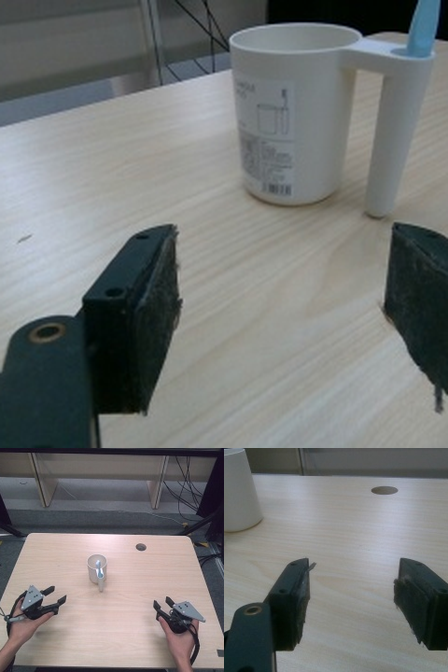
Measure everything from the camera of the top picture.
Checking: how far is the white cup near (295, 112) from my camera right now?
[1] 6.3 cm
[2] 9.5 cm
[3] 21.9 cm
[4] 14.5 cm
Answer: [3]
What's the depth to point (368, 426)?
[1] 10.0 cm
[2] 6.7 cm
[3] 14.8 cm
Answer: [3]
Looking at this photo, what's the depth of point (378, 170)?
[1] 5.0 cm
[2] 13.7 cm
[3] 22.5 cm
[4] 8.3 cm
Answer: [3]
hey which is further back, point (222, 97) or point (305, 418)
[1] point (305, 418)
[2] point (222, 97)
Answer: [2]
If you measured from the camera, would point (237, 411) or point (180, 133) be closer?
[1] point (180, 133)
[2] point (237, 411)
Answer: [2]
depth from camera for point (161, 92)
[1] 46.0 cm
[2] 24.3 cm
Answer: [1]
